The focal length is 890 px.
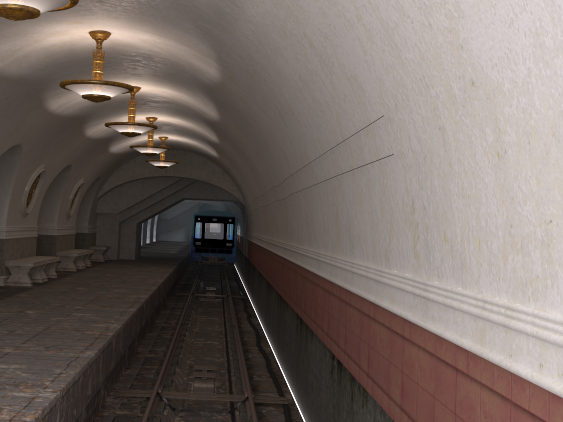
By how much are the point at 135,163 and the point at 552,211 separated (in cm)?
2844

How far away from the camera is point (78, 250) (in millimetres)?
26278

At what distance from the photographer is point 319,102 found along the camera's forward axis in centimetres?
751

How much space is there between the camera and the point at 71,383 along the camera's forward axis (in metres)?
8.14

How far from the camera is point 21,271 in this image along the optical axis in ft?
60.1

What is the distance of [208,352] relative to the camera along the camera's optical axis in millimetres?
18242

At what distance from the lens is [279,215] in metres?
15.9

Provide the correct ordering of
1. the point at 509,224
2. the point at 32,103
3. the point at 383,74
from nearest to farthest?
the point at 509,224
the point at 383,74
the point at 32,103

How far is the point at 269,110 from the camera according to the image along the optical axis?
10906mm

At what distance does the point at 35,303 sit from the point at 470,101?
12.3 m

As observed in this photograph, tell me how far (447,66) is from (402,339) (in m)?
2.20

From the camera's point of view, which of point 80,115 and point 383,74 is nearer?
point 383,74

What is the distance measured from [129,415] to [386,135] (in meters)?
7.15

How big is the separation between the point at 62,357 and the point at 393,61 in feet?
19.4

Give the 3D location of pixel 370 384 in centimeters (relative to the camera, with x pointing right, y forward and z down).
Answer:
(64, 664, 126)

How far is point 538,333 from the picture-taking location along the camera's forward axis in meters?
3.22

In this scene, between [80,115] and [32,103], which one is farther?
[80,115]

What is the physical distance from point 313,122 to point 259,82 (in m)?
1.92

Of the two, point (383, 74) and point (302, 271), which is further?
point (302, 271)

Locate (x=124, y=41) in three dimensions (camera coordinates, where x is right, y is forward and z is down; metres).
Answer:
(-2.21, 12.29, -2.39)

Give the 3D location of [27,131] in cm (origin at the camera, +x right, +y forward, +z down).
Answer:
(-485, 1655, -151)

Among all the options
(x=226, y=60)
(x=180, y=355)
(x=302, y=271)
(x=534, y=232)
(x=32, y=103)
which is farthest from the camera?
(x=180, y=355)

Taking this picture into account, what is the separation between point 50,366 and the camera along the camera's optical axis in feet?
28.6
